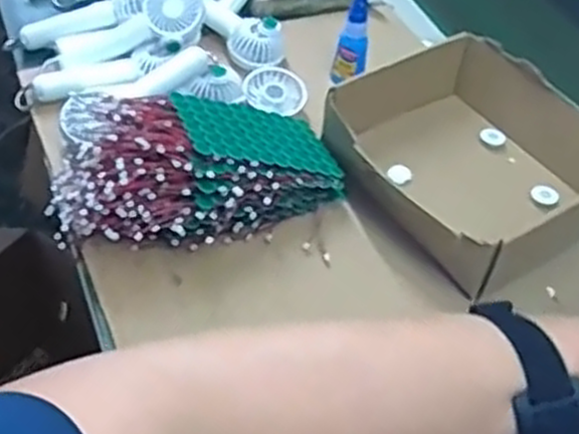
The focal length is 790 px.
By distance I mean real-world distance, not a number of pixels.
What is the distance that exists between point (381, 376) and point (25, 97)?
0.516m

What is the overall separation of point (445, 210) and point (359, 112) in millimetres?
120

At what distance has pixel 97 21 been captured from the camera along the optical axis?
0.765m

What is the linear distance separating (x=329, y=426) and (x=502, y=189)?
0.439 m

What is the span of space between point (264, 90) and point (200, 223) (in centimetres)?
19.5

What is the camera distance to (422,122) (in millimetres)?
758

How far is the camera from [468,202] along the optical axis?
691 millimetres

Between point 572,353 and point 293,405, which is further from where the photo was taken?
point 572,353

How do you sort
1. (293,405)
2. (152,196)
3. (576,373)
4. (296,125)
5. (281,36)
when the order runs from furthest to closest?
1. (281,36)
2. (296,125)
3. (152,196)
4. (576,373)
5. (293,405)

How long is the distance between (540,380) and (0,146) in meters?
1.162

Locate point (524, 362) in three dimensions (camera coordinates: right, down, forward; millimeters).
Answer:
(107, 66, 360)

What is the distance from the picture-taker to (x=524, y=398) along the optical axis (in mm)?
349

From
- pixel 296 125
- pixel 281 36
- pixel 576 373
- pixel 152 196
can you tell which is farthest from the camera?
pixel 281 36

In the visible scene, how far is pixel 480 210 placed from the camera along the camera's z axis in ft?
2.252

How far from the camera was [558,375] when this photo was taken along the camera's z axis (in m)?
0.354

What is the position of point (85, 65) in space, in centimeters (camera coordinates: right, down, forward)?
(-19.5, -14.5, 74.8)

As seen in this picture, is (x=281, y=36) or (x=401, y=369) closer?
(x=401, y=369)

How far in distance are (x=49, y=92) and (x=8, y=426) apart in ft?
1.637

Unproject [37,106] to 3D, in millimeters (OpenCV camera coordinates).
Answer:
(-230, -101, 715)

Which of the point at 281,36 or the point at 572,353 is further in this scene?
the point at 281,36

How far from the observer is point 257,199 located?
61.4 cm

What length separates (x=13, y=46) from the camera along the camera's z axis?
775 millimetres

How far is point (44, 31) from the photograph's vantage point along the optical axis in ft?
2.522
